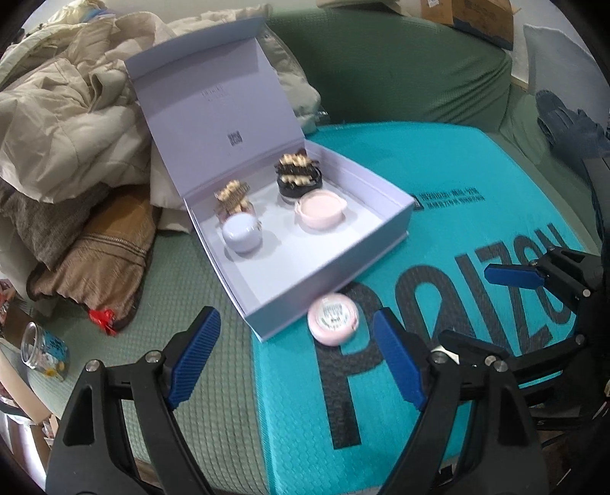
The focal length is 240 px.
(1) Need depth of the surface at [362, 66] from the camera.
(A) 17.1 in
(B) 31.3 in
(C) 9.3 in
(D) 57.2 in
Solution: A
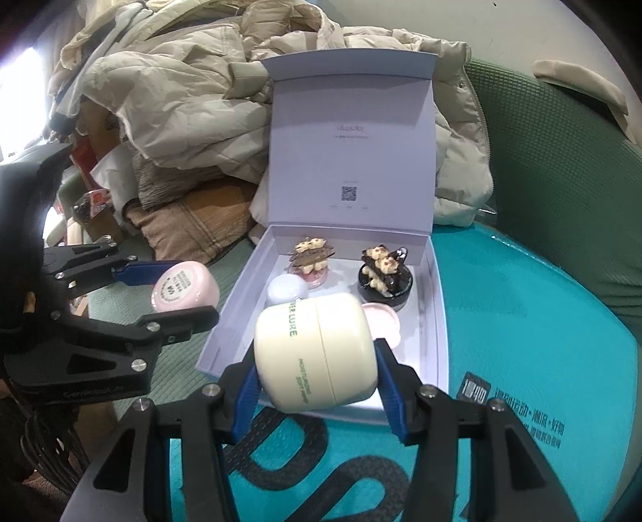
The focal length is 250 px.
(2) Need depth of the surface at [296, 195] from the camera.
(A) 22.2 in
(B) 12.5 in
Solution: B
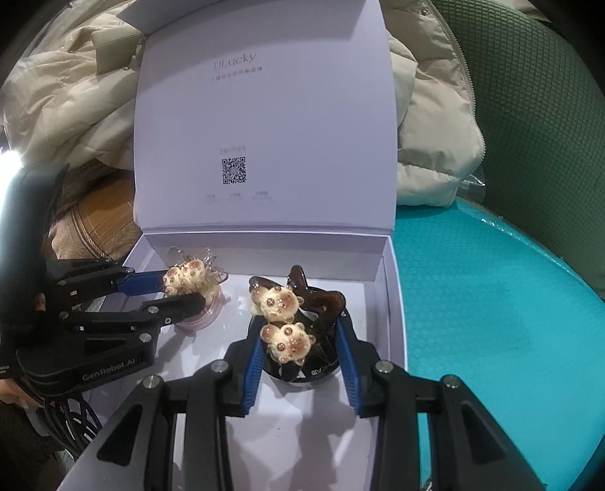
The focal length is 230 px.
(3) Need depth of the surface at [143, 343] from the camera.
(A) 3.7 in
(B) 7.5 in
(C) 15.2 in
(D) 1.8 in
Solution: A
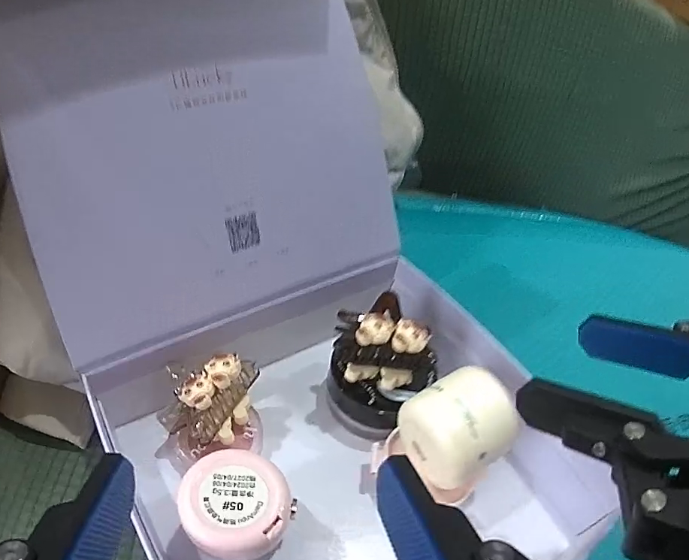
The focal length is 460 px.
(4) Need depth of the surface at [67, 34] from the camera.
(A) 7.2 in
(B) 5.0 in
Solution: A
